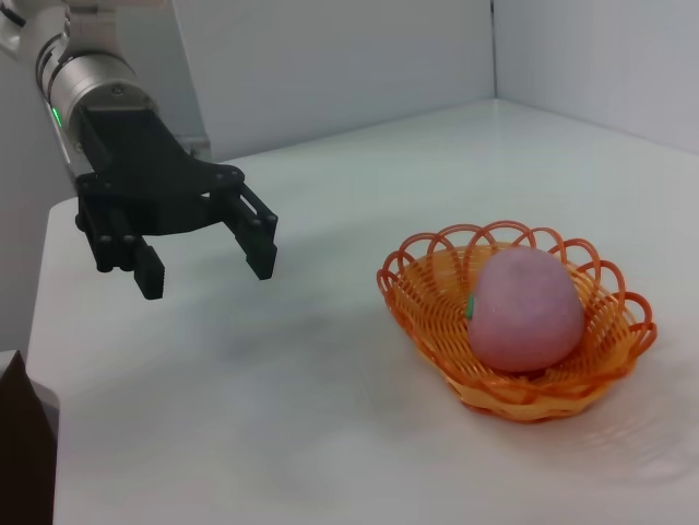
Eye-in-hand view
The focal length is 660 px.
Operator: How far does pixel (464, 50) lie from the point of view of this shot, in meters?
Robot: The camera is 0.890 m from pixel (464, 50).
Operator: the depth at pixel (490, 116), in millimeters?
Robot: Approximately 844 mm.
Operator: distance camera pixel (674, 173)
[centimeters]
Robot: Approximately 58.6 cm.
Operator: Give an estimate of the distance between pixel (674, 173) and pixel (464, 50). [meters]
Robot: That's roughly 0.390 m.
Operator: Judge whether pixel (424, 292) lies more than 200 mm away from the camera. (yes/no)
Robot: Yes.
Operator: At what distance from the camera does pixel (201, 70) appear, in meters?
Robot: Looks like 0.811 m.
